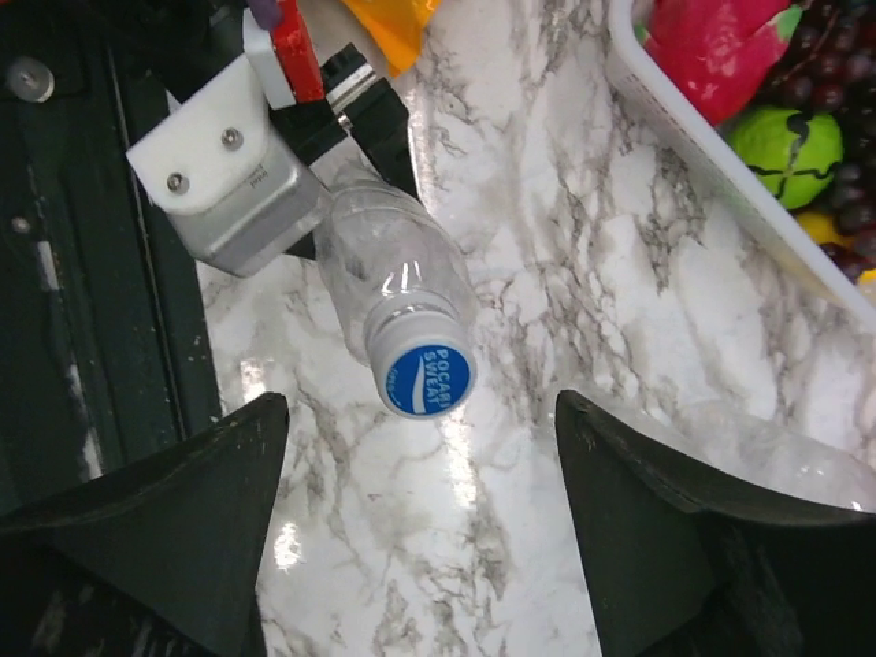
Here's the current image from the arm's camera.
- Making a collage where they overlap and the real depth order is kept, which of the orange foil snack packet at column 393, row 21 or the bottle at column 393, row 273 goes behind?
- The orange foil snack packet
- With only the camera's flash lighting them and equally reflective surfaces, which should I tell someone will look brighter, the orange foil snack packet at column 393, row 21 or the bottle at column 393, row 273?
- The bottle
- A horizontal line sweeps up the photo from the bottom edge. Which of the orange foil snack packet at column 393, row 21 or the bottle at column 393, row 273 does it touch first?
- The bottle
